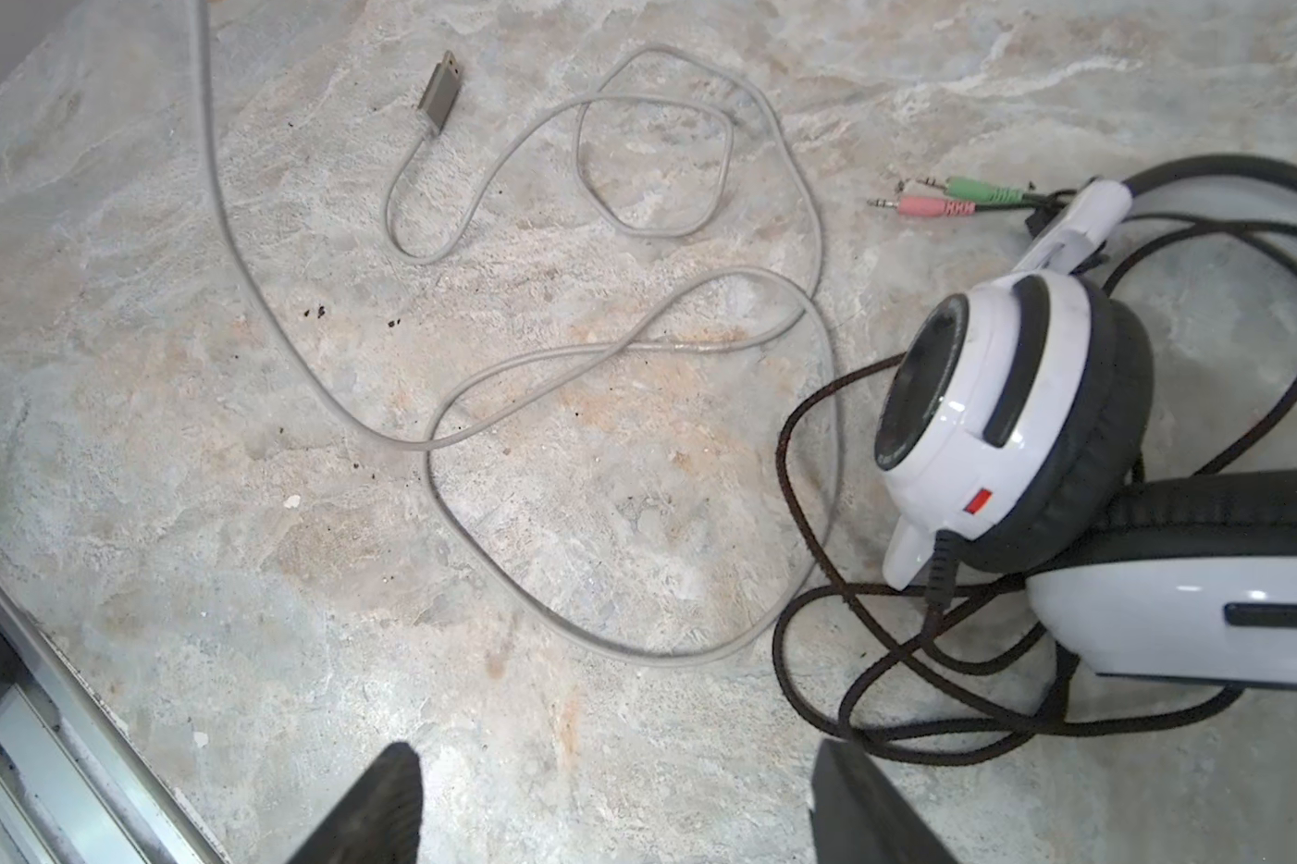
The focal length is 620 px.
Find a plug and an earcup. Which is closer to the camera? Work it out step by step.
Plug: pixel (447, 77), depth ≈ 37.5 cm
Earcup: pixel (1094, 451), depth ≈ 18.3 cm
Comparison: 18.3 < 37.5
Closer: earcup
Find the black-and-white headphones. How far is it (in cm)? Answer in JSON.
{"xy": [1286, 578], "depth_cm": 16.3}
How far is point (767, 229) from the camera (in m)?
0.33
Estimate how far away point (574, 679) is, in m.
0.28
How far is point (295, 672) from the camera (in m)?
0.30
